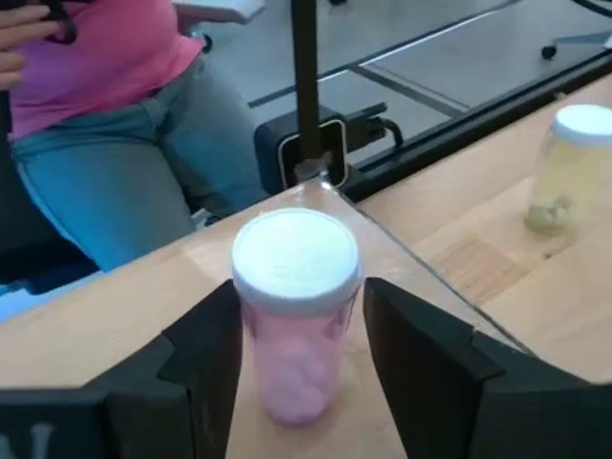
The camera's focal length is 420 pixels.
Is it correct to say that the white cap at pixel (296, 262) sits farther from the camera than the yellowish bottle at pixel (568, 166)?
No.
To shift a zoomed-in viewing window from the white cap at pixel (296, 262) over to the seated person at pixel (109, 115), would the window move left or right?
Left.
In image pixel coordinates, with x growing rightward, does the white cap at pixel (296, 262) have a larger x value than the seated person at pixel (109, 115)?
Yes.
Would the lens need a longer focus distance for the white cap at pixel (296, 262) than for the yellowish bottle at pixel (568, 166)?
No.
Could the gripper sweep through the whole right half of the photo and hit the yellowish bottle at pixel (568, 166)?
Yes.
